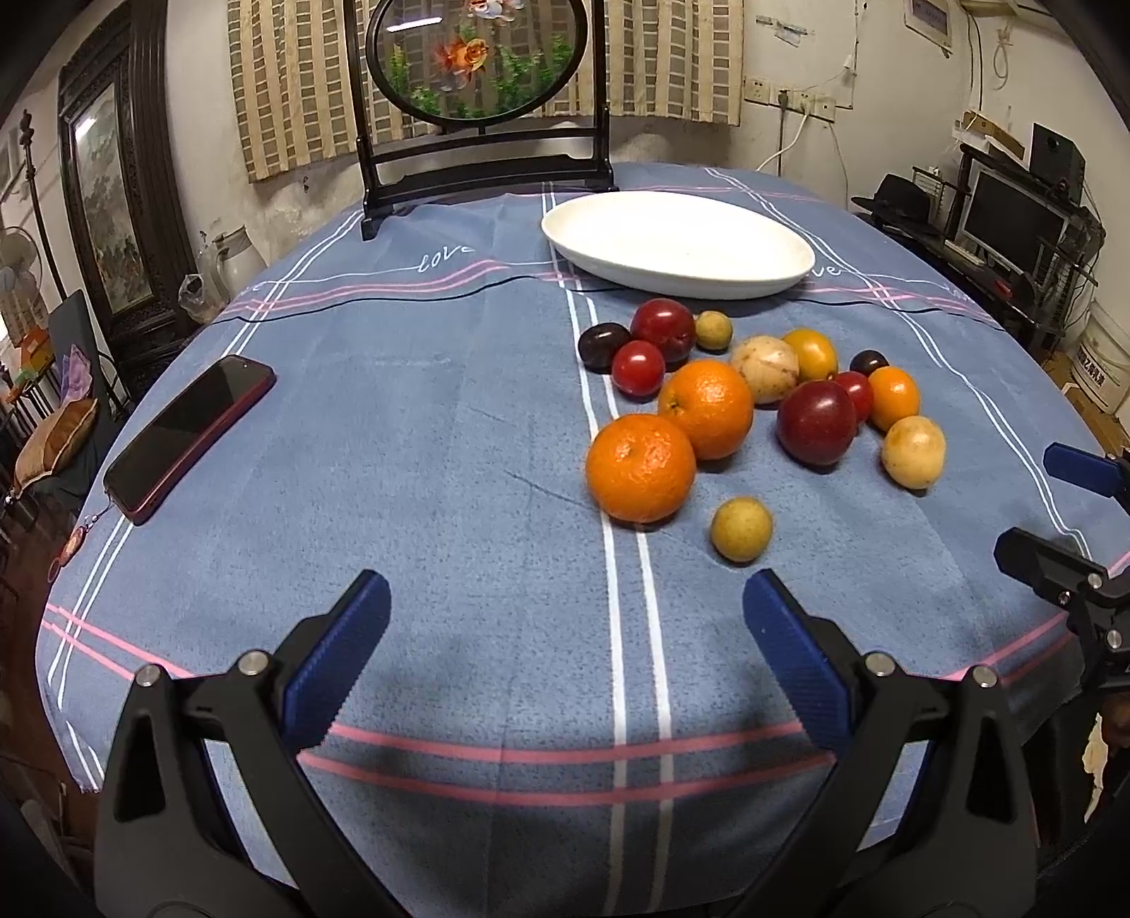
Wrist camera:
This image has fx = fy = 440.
> To place the small orange fruit at (641, 460) at the white plate at (669, 243), would a person move it down or up in the picture?
Up.
> Across the image, toward the white plate at (669, 243), which way does the pale round fruit at (916, 441) need to go? Left or right?
Left.
> Judging by depth from the camera, is the white plate at (669, 243) closer or farther than the small orange fruit at (641, 460)?
Farther.
> For grasp planning: is the width of the small orange fruit at (641, 460) more than 0.8 inches?
Yes.
> which direction in depth does the white plate at (669, 243) travel to get to the pale round fruit at (916, 441): farther from the camera or closer to it?
Closer.
> Which side of the image would the small orange fruit at (641, 460) move toward on its way to the pale round fruit at (916, 441), the left or the right?
Right.
> Which direction on screen, down or up, brings the white plate at (669, 243) to the pale round fruit at (916, 441)?
Down.
